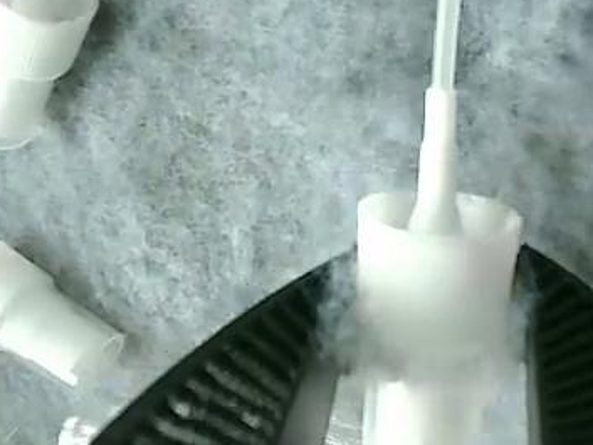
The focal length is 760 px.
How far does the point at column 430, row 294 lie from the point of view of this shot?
0.106 m.
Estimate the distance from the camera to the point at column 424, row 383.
0.111 m.
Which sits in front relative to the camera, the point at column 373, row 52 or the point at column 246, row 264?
The point at column 373, row 52.
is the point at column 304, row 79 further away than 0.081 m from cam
Yes.
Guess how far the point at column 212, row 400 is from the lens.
0.099 m.
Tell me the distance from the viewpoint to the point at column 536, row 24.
0.120 m.
